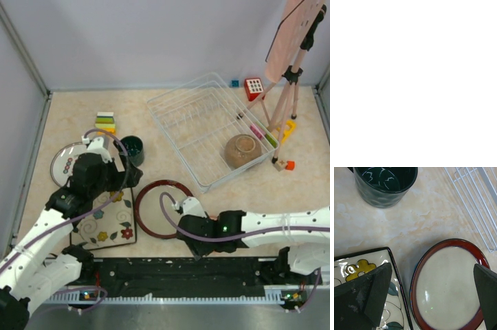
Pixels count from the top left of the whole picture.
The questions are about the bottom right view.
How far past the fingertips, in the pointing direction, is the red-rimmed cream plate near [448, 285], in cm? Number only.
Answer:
5.3
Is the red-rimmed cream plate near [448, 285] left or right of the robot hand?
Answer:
right
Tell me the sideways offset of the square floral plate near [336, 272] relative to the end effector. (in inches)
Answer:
5.8 to the left
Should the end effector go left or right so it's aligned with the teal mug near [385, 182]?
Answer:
left
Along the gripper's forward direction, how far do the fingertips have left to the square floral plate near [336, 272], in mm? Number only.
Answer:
36
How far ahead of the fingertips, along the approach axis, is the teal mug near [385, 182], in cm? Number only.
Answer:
19.2
